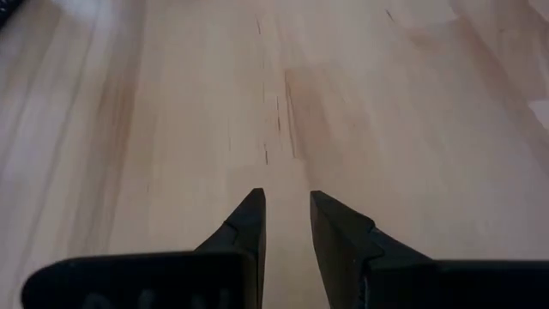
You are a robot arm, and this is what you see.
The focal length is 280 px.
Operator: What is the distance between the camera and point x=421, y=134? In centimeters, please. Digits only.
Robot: 16.5
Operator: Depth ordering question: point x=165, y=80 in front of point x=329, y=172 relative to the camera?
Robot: No.
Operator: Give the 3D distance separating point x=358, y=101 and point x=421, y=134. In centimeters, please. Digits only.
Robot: 4.3
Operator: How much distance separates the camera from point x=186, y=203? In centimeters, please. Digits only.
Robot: 16.1
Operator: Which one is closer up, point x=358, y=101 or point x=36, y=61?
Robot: point x=358, y=101
